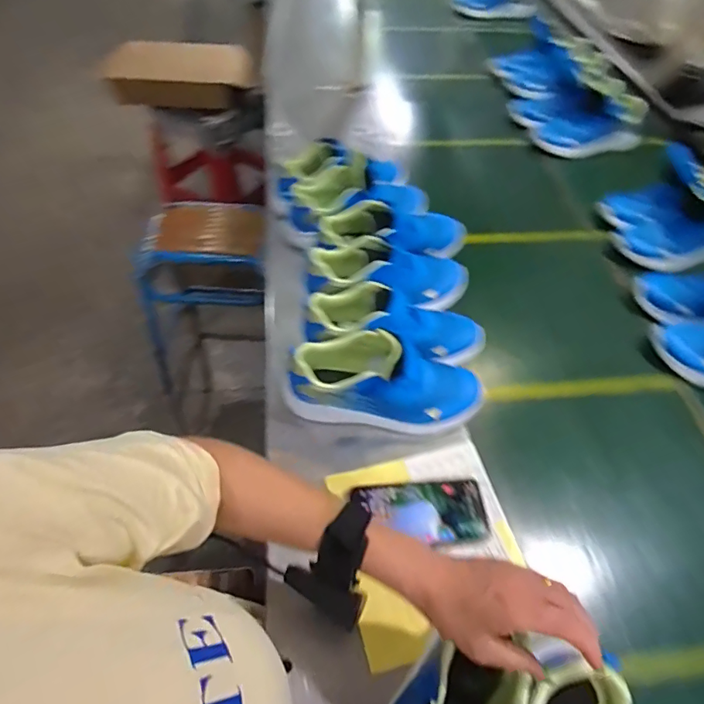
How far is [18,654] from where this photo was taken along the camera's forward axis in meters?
0.18

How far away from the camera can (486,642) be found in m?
0.34

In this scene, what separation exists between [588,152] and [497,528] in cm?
89.7

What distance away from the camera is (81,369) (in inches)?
59.61

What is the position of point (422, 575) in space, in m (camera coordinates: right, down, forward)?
(0.055, 0.176, 0.368)

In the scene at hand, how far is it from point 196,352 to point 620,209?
1202 millimetres

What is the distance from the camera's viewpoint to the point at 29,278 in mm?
2133

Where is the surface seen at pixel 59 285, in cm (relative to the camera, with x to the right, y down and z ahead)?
(-131.9, -30.2, 211.2)

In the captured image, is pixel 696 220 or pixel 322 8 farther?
pixel 322 8

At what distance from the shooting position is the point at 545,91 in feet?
3.61

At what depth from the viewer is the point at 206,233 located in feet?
3.84

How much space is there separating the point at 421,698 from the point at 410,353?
0.36m

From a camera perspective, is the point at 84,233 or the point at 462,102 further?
the point at 84,233

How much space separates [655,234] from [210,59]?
4.680ft

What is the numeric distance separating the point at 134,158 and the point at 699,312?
2.29 metres

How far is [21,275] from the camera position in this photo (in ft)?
6.99

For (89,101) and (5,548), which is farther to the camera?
(89,101)

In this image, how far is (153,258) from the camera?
1.13m

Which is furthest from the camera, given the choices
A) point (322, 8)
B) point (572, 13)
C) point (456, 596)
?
point (322, 8)

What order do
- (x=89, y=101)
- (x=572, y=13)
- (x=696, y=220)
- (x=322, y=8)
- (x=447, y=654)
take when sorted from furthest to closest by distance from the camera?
(x=89, y=101) → (x=322, y=8) → (x=572, y=13) → (x=696, y=220) → (x=447, y=654)

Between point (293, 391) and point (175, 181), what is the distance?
1579 millimetres

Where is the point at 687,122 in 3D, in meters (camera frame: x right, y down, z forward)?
(0.744, -0.509, 1.037)

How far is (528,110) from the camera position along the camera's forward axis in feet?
3.53
